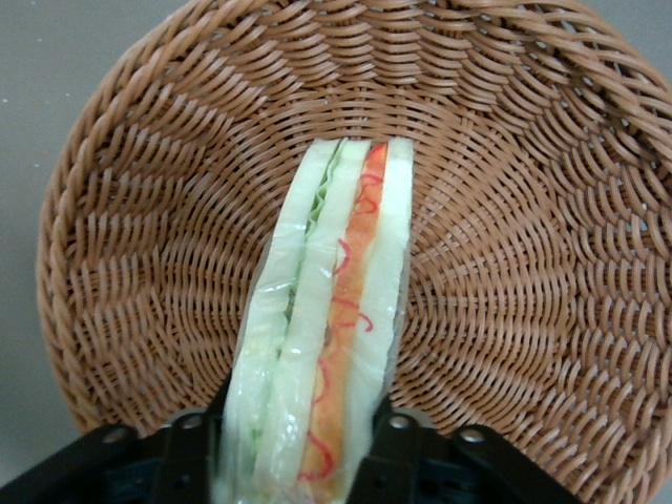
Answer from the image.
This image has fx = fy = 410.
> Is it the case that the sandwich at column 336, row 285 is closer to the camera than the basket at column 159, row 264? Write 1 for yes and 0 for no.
1
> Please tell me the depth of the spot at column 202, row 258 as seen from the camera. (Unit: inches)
Roughly 8.5 inches.
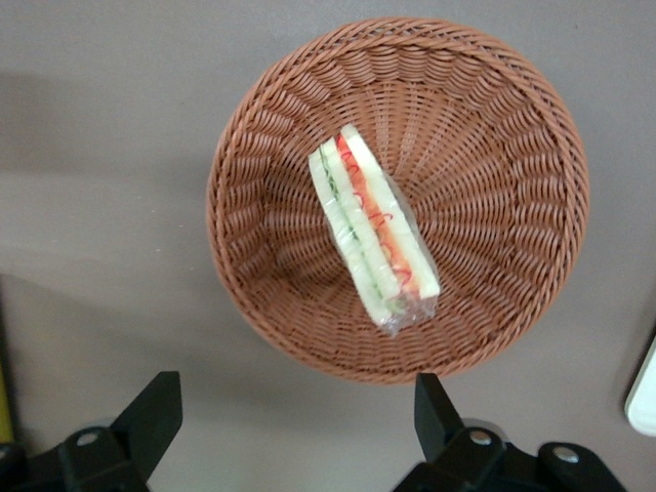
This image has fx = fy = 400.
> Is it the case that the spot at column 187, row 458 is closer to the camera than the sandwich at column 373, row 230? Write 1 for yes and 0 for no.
0
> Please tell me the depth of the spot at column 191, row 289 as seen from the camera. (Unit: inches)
Roughly 15.7 inches.
